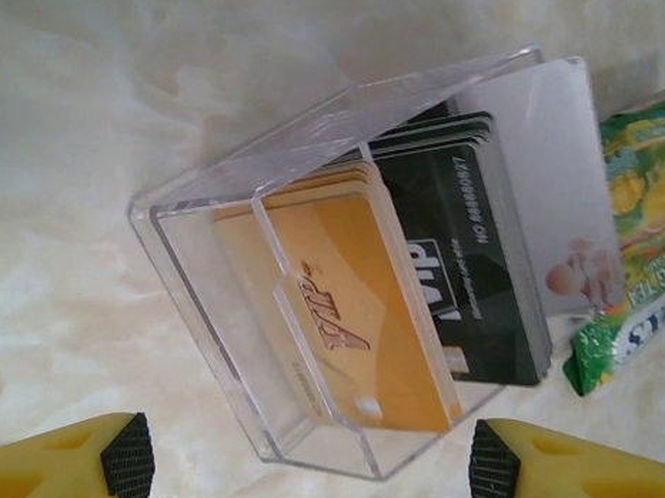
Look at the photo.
If the end effector travels 17 centimeters straight along where it's pointed, does it stop short of the orange-yellow card near (x=353, y=320)? (Y/N)
=> N
Determine the left-right offset of the whitish card near (x=560, y=191) from the fingertips. Give it in cm. A rough figure will do.
=> right 8
If the gripper were to line up with the dark card near (x=474, y=270), would it shift left or right?
=> right
gripper has to go left to reach the orange-yellow card near (x=353, y=320)? (Y/N)
=> N
Along the gripper's pointing direction, how far is the fingertip plane from the dark card near (x=474, y=270) in cm? A rough figure will do. Leave out the unit.
=> 8
